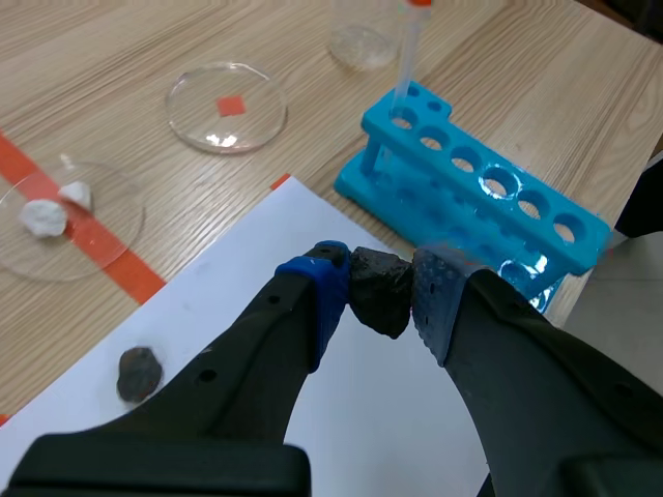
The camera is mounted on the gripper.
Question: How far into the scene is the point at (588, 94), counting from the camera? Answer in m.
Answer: 0.390

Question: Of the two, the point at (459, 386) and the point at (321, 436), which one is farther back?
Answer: point at (321, 436)

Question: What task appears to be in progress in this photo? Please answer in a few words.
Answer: Picking up and moving a rock

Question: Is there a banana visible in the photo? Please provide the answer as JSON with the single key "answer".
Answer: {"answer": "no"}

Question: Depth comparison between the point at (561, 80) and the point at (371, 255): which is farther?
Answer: point at (561, 80)

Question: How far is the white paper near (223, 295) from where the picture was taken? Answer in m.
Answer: 0.250

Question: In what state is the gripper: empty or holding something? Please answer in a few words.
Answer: Holding something

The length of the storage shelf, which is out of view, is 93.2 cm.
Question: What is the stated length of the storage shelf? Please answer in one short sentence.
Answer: The stated length of the storage shelf is 93.2 cm.

